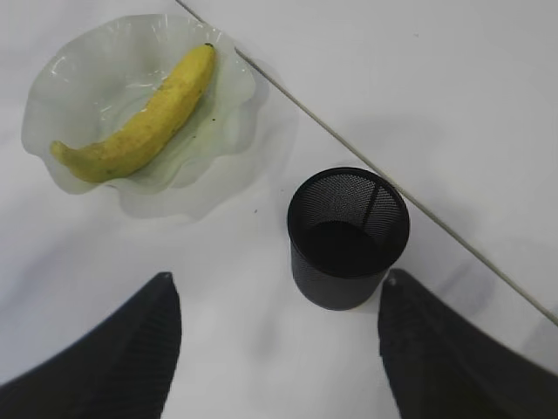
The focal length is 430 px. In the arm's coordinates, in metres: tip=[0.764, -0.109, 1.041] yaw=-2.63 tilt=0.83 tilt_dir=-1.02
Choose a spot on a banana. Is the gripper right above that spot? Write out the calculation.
Banana: pixel (140, 122)
Going straight down, the gripper lands at: (283, 344)
Error right in the picture ≈ -0.137 m
Error up in the picture ≈ 0.207 m
Picture right, in the arm's axes = (cos(yaw), sin(yaw)) = (cos(-2.63), sin(-2.63)) = (-0.872, -0.490)
Picture up, in the arm's axes = (-sin(yaw), cos(yaw)) = (0.490, -0.872)
Move = error right * picture right + error up * picture up = -0.137 * (-0.872, -0.490) + 0.207 * (0.490, -0.872) = (0.221, -0.113) m
New position = tip + move = (0.764, -0.109) + (0.221, -0.113) = (0.985, -0.222) m
Distance to move = sqrt(0.221^2 + (-0.113)^2) = 0.248 m
Lined up (within 0.02 m)? 0.248 >= 0.02, so no
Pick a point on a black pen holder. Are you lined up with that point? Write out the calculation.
Black pen holder: pixel (349, 236)
Going straight down, the gripper lands at: (283, 344)
Error right in the picture ≈ 0.060 m
Error up in the picture ≈ 0.091 m
Picture right, in the arm's axes = (cos(yaw), sin(yaw)) = (cos(-2.63), sin(-2.63)) = (-0.872, -0.490)
Picture up, in the arm's axes = (-sin(yaw), cos(yaw)) = (0.490, -0.872)
Move = error right * picture right + error up * picture up = 0.060 * (-0.872, -0.490) + 0.091 * (0.490, -0.872) = (-0.008, -0.109) m
New position = tip + move = (0.764, -0.109) + (-0.008, -0.109) = (0.756, -0.218) m
Distance to move = sqrt((-0.008)^2 + (-0.109)^2) = 0.109 m
Lined up (within 0.02 m)? 0.109 >= 0.02, so no
